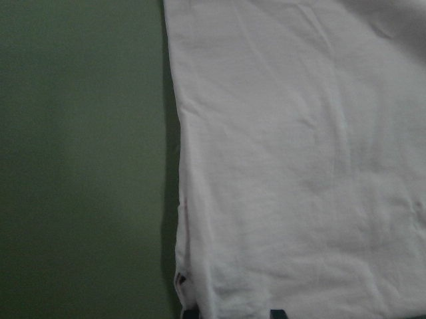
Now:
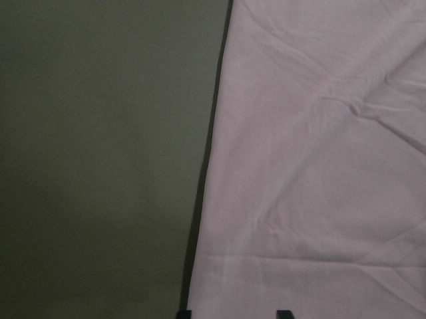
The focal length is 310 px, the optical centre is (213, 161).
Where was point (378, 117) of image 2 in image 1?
out of view
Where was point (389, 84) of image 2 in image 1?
out of view
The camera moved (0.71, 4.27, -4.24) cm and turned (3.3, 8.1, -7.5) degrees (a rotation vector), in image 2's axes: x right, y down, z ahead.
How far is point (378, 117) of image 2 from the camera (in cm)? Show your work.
Match in image 1: out of view, so can't triangulate
Depth by eye ≈ 26.5 cm
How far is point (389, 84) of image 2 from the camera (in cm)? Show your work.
Match in image 1: out of view, so can't triangulate
Depth by eye ≈ 27.5 cm
